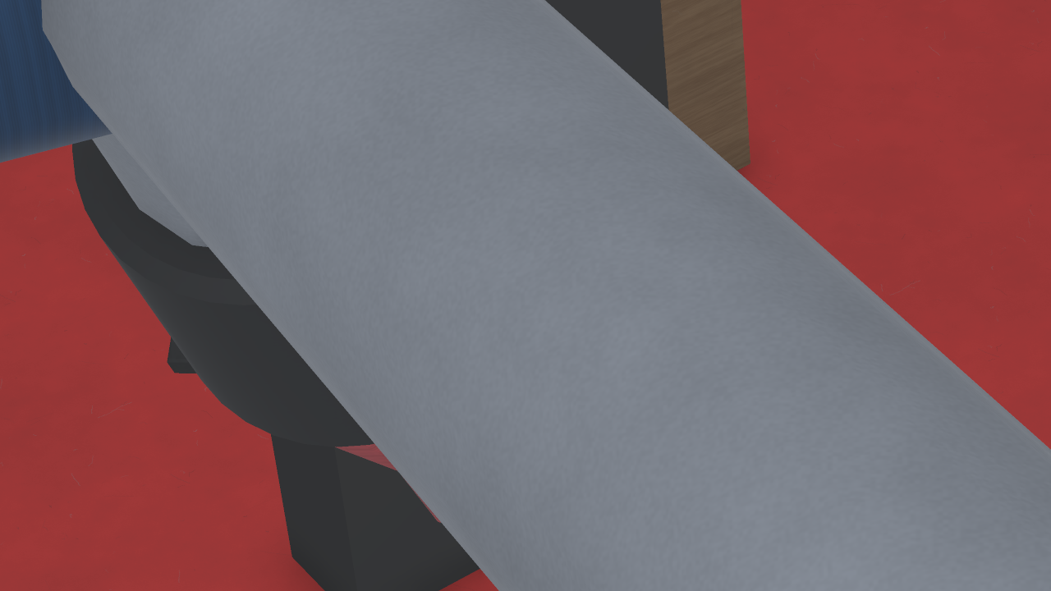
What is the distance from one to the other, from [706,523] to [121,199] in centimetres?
25.0

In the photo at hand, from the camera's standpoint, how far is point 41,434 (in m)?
2.271

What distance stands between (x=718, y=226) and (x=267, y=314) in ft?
0.269

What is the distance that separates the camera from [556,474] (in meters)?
0.388

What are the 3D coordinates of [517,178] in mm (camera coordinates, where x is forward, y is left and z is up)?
(414, 1, 13)

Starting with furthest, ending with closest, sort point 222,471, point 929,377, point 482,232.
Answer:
point 222,471 > point 482,232 > point 929,377

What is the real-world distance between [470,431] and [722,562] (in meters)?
0.047

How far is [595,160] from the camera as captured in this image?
415 millimetres

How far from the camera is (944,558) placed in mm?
350

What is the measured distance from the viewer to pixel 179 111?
46.6 centimetres

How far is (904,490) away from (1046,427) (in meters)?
1.860

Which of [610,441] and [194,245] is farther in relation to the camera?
[194,245]

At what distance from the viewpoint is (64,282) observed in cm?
238.4

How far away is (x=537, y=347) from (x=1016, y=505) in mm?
62

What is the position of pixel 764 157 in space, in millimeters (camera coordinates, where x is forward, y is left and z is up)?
(2423, -157, 91)

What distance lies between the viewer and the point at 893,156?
2412mm

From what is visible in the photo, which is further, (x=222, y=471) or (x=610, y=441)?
(x=222, y=471)

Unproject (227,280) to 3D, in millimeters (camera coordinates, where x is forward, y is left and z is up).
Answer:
(589, 48, 2)

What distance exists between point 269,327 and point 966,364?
1680 mm

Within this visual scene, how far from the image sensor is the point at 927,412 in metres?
0.372

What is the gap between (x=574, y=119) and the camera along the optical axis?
16.63 inches

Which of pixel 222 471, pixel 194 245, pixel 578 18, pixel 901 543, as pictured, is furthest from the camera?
pixel 222 471

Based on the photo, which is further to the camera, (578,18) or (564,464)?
(578,18)
